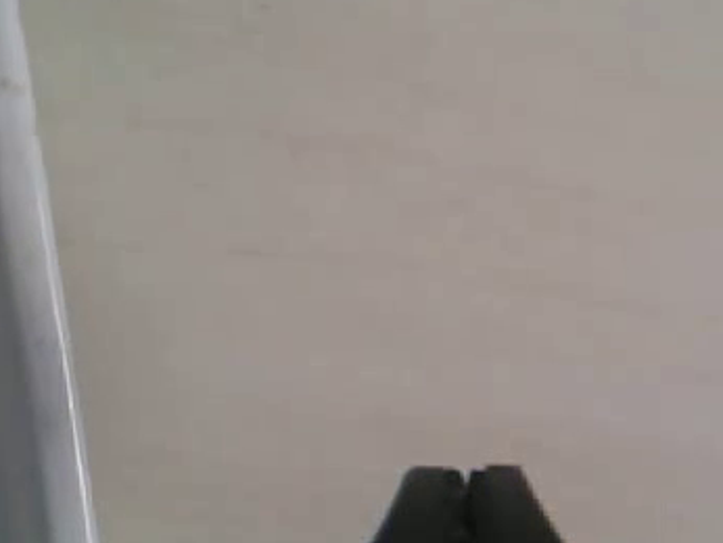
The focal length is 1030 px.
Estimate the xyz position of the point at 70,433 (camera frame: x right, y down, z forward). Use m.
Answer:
(-0.046, 0.025, 0.169)

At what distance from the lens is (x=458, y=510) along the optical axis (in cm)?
10.3

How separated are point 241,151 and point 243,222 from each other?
0.012 metres

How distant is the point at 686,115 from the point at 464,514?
0.098 meters

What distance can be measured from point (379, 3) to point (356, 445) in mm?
74

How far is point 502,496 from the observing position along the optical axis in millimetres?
106

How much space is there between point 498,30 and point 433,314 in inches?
1.92

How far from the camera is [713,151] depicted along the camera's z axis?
17.4cm

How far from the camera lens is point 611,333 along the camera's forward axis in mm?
178

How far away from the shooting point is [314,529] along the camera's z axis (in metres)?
0.179

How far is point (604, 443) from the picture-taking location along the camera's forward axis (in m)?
0.181

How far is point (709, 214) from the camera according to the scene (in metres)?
0.175

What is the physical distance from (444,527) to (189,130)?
9.0 cm

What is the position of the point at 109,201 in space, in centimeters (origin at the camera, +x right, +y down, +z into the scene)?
(-4.0, -1.1, 16.8)

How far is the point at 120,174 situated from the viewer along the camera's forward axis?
0.551 feet

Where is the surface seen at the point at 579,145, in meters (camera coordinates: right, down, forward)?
(0.037, -0.022, 0.172)

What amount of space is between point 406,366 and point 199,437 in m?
0.036

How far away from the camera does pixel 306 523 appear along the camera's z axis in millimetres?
179
